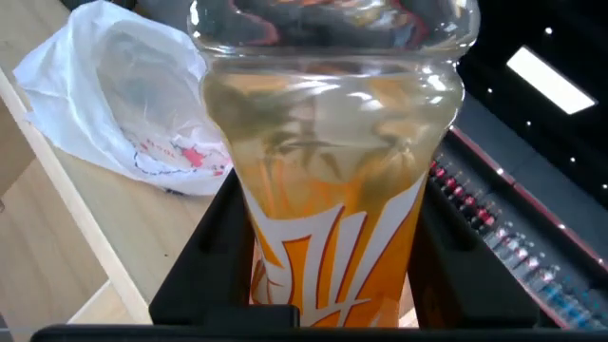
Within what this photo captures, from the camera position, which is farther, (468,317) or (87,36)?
(87,36)

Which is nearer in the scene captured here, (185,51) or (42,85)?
(42,85)

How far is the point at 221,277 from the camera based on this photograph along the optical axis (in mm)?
73

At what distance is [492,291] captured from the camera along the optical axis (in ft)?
0.221

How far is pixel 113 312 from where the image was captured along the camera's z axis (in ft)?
0.886

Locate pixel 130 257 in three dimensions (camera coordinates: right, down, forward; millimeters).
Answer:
(-164, 83, 296)

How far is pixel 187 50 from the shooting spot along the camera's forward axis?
501 millimetres

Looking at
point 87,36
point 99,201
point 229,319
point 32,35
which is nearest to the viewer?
point 229,319

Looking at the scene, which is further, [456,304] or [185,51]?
[185,51]

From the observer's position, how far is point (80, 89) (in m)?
0.375

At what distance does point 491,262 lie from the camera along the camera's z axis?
0.242 ft

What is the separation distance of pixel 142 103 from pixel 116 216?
28.9cm

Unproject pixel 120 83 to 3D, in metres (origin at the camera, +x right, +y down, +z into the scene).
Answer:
(-0.296, -0.145, 0.503)

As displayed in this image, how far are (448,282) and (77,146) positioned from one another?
0.392 metres

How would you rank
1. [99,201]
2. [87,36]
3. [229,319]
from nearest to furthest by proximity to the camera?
1. [229,319]
2. [99,201]
3. [87,36]

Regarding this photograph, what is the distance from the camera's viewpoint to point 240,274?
0.257 feet

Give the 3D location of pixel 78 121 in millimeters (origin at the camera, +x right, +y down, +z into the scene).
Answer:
(-258, -59, 356)

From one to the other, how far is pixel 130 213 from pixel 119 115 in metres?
0.217

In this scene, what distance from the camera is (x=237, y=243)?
3.22 inches

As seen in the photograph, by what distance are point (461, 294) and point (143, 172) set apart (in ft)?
1.286

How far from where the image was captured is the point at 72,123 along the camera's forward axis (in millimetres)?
351

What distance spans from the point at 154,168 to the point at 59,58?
16.9cm

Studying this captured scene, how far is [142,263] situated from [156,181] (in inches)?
4.80
